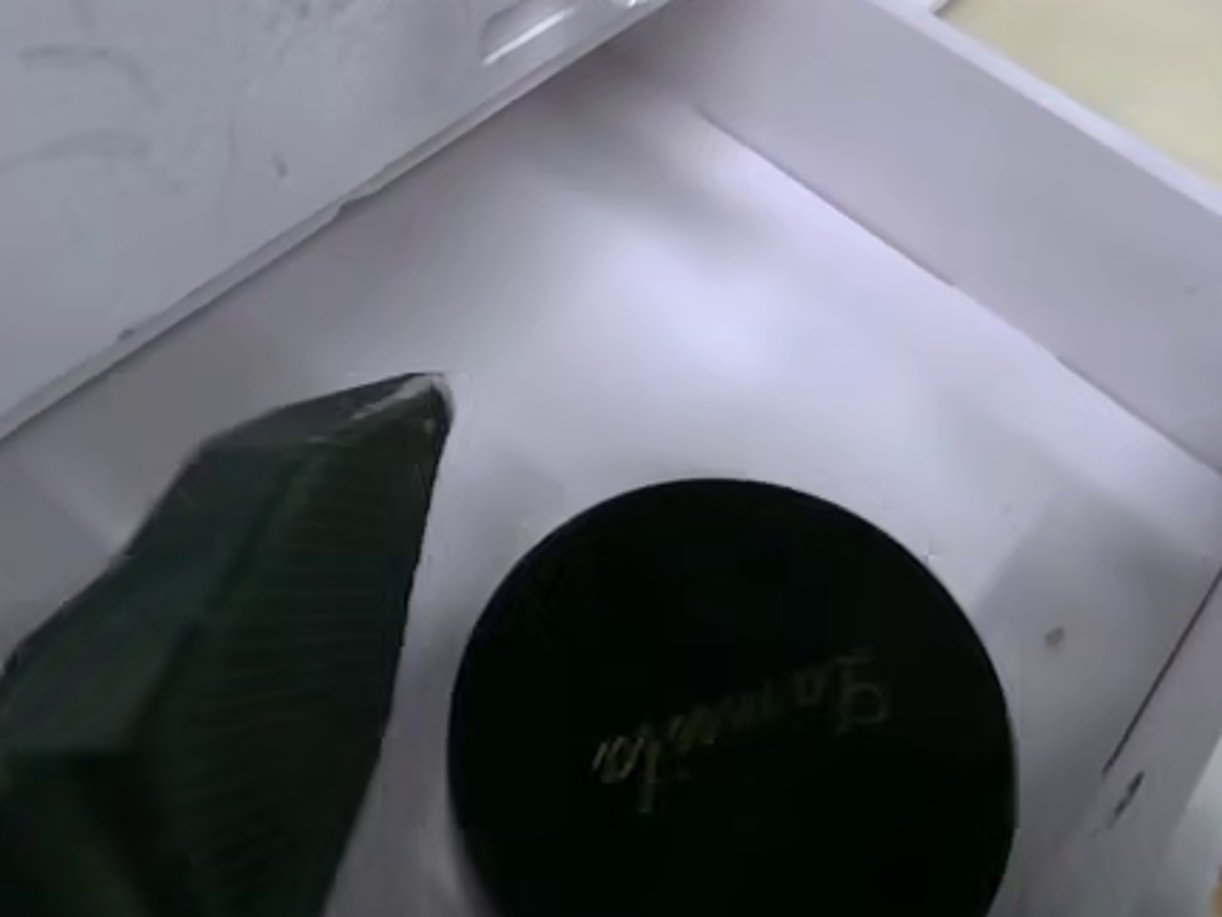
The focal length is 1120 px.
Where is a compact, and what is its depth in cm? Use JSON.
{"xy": [733, 736], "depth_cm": 9.8}
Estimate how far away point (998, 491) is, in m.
0.163
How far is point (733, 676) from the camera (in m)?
0.102
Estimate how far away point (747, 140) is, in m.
0.198
